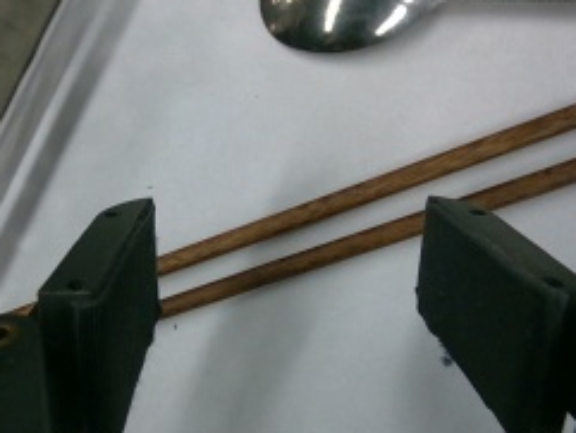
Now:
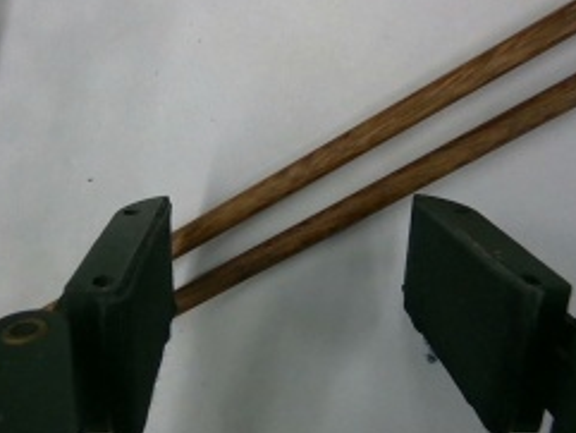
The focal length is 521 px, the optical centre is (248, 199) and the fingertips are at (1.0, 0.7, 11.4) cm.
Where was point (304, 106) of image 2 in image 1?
[330, 158]
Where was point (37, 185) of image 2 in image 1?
[107, 183]
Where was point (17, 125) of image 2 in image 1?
[102, 135]
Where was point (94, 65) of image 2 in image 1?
[172, 100]
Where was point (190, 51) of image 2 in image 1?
[247, 102]
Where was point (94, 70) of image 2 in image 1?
[171, 104]
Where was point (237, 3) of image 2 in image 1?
[291, 73]
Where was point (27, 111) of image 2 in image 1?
[112, 125]
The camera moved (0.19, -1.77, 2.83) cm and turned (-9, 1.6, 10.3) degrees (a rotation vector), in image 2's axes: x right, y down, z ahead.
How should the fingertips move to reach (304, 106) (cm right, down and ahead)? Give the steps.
Same point in image 1: (330, 158)
Lens distortion: small
Without the rotation = (330, 158) rotated by (9, -1.6, -10.3) degrees = (301, 61)
Parallax in y = 61 - 106 = -45 px
Pixels from centre = 61 - 199 = -138 px
Depth = (focal length * move down - pixels from centre * move ahead) / parallax = (521 * (-1.77) - (-138) * 2.83) / (-45) = (-922.17 - (-390.54)) / (-45) = -531.63 / (-45) = 11.8 cm
Right of the camera = (x - centre x) * depth / focal length = (304 - 248) * 11.8 / 521 = 1.3 cm
Down from the camera = (y - centre y) * depth / focal length = (106 - 199) * 11.8 / 521 = -2.1 cm
Offset = (right, down, depth) - fingertips = (1.3, -2.1, 11.8) - (1.0, 0.7, 11.4) = (0.3, -2.8, 0.4) cm
Between the fingers? no
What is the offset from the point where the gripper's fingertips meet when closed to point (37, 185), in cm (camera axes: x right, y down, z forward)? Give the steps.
Same point in image 1: (107, 183)
Lens distortion: small
Without the rotation = (107, 183) rotated by (9, -1.6, -10.3) degrees = (81, 128)
Parallax in y = 128 - 185 = -57 px
Pixels from centre = 128 - 199 = -71 px
Depth = (focal length * move down - pixels from centre * move ahead) / parallax = (521 * (-1.77) - (-71) * 2.83) / (-57) = (-922.17 - (-200.93)) / (-57) = -721.24 / (-57) = 12.7 cm
Right of the camera = (x - centre x) * depth / focal length = (37 - 248) * 12.7 / 521 = -5.1 cm
Down from the camera = (y - centre y) * depth / focal length = (185 - 199) * 12.7 / 521 = -0.3 cm
Offset = (right, down, depth) - fingertips = (-5.1, -0.3, 12.7) - (1.0, 0.7, 11.4) = (-6.1, -1.0, 1.3) cm
Between the fingers? no
